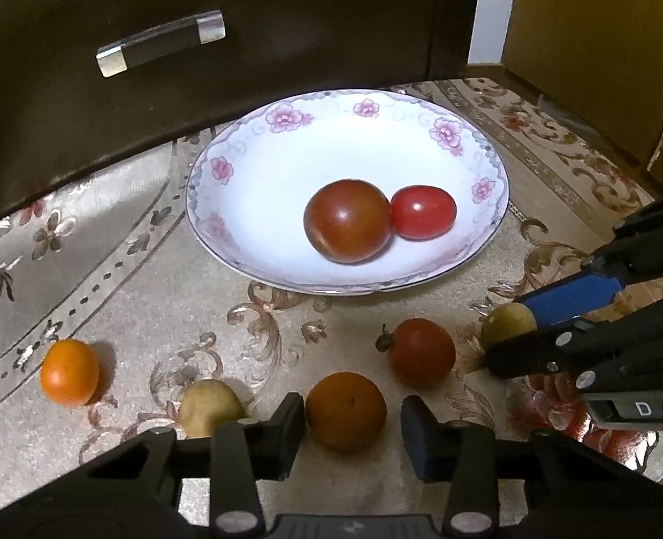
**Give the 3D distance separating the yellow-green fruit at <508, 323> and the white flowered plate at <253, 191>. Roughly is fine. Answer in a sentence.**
The vector from the yellow-green fruit at <508, 323> to the white flowered plate at <253, 191> has a length of 17 centimeters.

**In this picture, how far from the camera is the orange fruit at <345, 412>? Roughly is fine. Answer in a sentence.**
The range from the camera to the orange fruit at <345, 412> is 14 centimeters.

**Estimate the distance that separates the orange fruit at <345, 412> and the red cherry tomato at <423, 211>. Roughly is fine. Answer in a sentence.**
The distance of the orange fruit at <345, 412> from the red cherry tomato at <423, 211> is about 11 centimeters.

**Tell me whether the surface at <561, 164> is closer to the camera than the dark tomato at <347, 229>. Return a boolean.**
False

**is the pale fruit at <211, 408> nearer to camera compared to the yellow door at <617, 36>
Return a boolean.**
True

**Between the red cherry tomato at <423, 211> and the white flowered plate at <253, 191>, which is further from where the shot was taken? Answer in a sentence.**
Depth comparison of the white flowered plate at <253, 191> and the red cherry tomato at <423, 211>: the farther is the white flowered plate.

